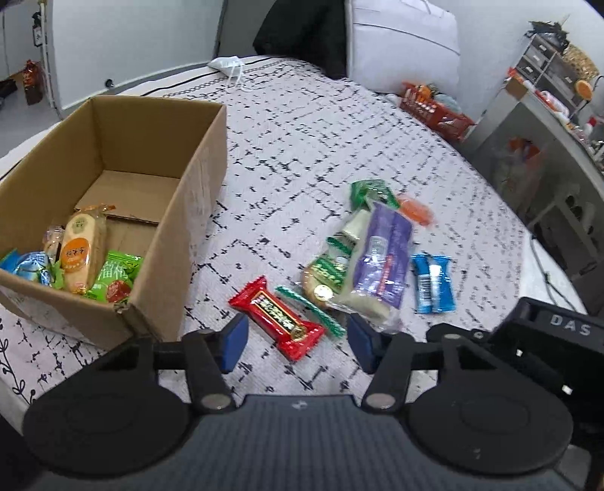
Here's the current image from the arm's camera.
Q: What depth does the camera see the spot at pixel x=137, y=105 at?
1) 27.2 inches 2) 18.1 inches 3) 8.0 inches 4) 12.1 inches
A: 3
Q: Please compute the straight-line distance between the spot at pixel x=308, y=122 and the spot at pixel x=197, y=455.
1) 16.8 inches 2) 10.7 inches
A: 1
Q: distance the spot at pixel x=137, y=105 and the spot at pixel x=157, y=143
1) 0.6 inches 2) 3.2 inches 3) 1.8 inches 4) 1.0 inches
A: 3
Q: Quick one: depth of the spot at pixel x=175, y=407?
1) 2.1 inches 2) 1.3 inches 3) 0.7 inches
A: 1
